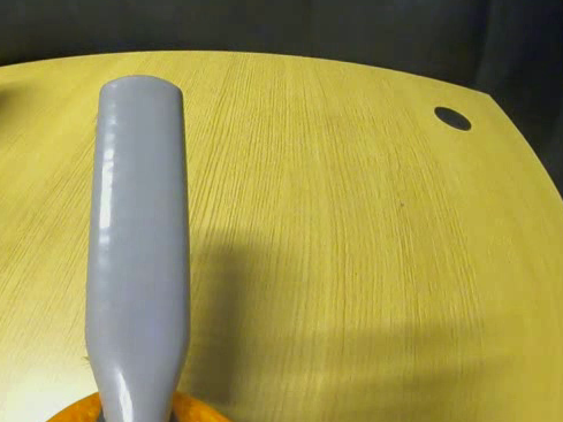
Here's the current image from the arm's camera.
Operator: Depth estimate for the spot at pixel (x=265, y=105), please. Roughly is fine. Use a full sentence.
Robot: The depth of the spot at pixel (x=265, y=105) is 33 cm.
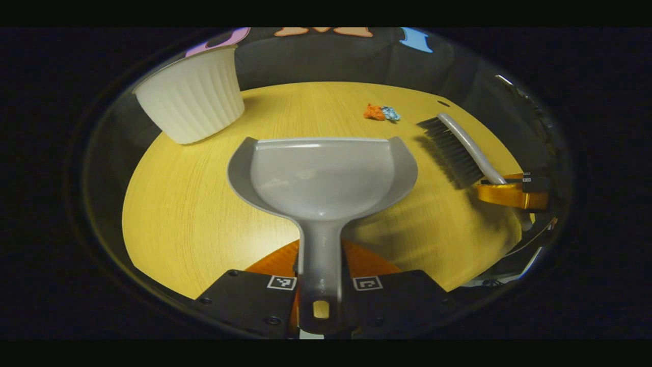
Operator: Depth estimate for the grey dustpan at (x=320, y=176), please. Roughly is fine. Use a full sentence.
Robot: The depth of the grey dustpan at (x=320, y=176) is 17 cm.
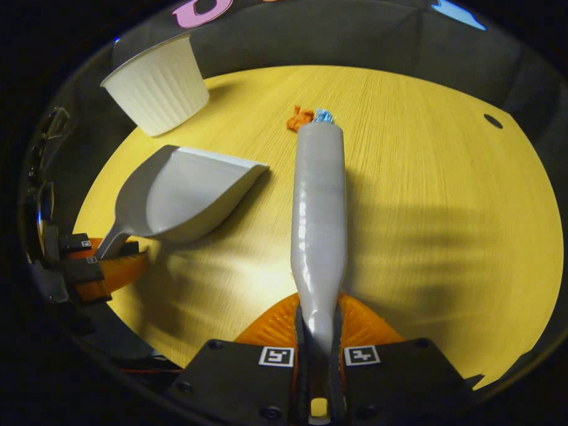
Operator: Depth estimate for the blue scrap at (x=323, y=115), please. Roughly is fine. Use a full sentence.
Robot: The depth of the blue scrap at (x=323, y=115) is 24 cm.
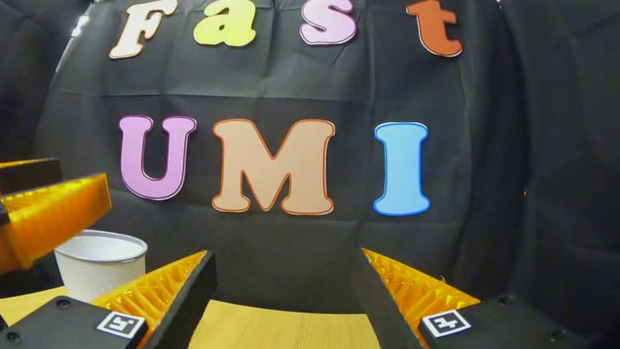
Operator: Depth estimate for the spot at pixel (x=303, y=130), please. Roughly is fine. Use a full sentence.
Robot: The depth of the spot at pixel (x=303, y=130) is 59 cm.
